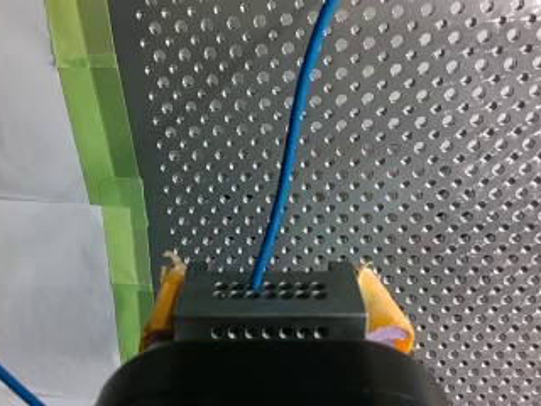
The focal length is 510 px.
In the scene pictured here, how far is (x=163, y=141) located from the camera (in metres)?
0.424

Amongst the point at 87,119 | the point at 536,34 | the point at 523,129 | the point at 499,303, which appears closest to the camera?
the point at 536,34

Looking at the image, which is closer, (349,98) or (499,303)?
(349,98)

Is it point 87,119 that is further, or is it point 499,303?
point 499,303

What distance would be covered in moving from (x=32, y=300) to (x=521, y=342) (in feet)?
1.549

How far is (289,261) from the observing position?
456 mm

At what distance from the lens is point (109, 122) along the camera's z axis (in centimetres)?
42.3

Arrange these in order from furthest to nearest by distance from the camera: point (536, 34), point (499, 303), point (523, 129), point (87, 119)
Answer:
point (499, 303) > point (87, 119) > point (523, 129) > point (536, 34)

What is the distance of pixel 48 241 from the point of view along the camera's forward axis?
0.478 metres

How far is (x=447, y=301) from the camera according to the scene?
1.498ft

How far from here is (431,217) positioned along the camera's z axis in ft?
1.401

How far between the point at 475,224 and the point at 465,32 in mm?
152

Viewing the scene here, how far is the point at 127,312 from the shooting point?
0.495 m

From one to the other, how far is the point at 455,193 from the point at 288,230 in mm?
142

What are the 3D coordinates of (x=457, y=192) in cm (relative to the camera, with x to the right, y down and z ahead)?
(15.1, -0.9, 41.7)

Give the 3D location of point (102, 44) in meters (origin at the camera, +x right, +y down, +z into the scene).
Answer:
(-0.131, -0.123, 0.400)

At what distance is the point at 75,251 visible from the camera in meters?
0.478

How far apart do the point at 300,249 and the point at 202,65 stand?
0.176 meters

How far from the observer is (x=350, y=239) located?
0.442 metres

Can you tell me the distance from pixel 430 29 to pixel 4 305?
1.563 feet

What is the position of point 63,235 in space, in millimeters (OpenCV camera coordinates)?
(-194, 31, 473)

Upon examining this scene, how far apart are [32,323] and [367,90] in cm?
40.7

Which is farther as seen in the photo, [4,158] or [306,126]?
[4,158]
